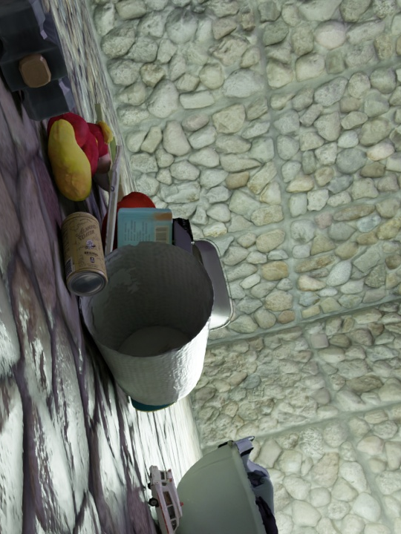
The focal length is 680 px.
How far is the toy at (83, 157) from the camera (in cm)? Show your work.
Edges: (74, 113), (74, 202)
Real span ≈ 9.7 cm
Span in pixels = 202 - 113 = 89 px
Distance = focal length · real span / span in pixels = 680 · 9.7 / 89 = 74.1 cm
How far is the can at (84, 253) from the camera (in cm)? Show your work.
Edges: (79, 211), (88, 296)
Real span ≈ 8.2 cm
Span in pixels = √((88 - 79)² + (296 - 211)²) = 85 px
Distance = focal length · real span / span in pixels = 680 · 8.2 / 85 = 65.6 cm
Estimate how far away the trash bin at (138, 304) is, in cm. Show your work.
Edges: (146, 241), (147, 405)
Real span ≈ 17.8 cm
Span in pixels = √((147 - 146)² + (405 - 241)²) = 164 px
Distance = focal length · real span / span in pixels = 680 · 17.8 / 164 = 73.8 cm
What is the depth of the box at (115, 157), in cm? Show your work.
Edges: (100, 103), (116, 194)
Real span ≈ 15.7 cm
Span in pixels = √((116 - 100)² + (194 - 103)²) = 92 px
Distance = focal length · real span / span in pixels = 680 · 15.7 / 92 = 116.0 cm
